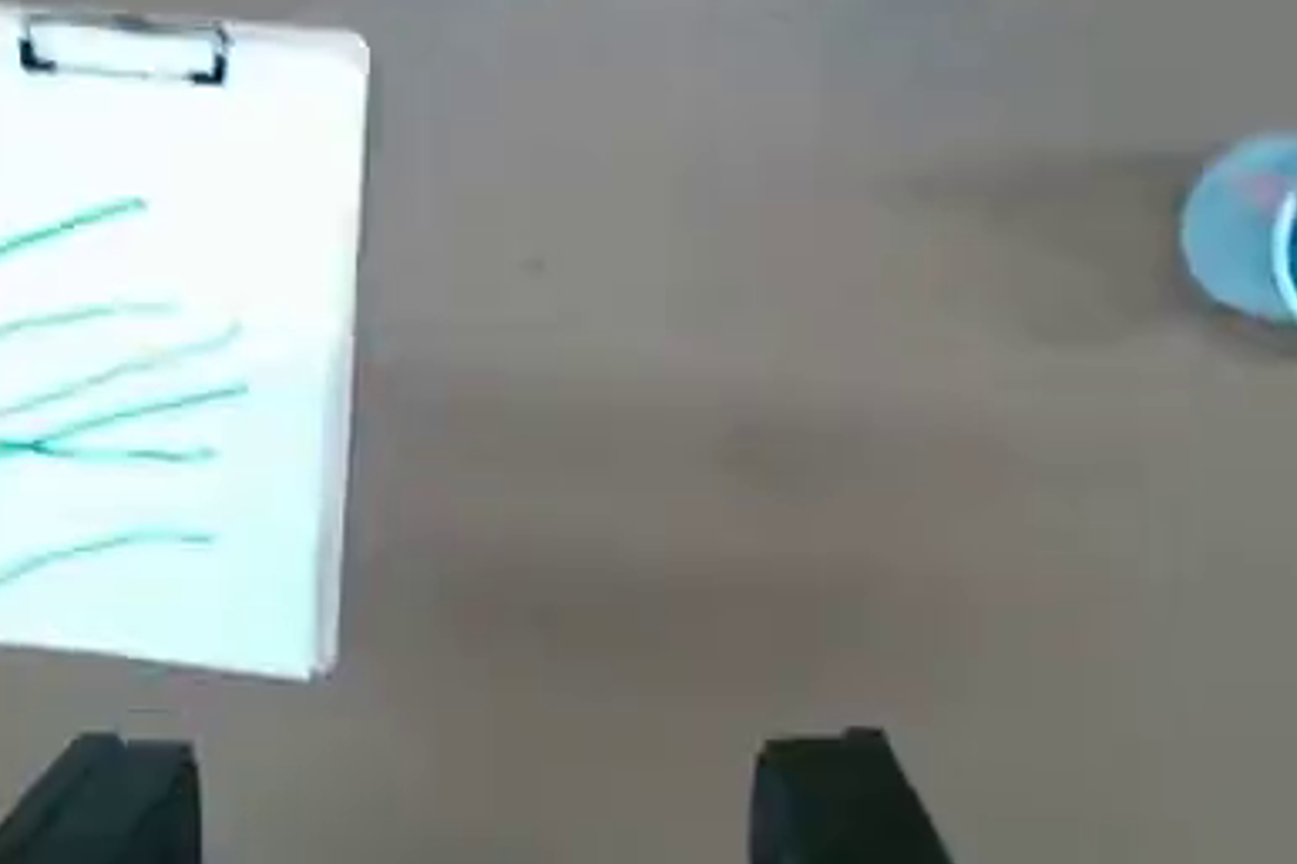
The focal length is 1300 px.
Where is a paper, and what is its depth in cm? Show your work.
Position in the image: (122, 250)
Edges: (98, 650), (130, 79)
Size in the image = √((130 − 98)² + (650 − 79)²) = 572 px
Physical size ≈ 27.9 cm
Distance from the camera = focal length × physical size / size in the image = 1300 × 27.9 / 572 = 63.4 cm
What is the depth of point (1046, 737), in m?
0.639
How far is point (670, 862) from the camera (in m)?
0.656
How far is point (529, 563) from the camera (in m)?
0.633
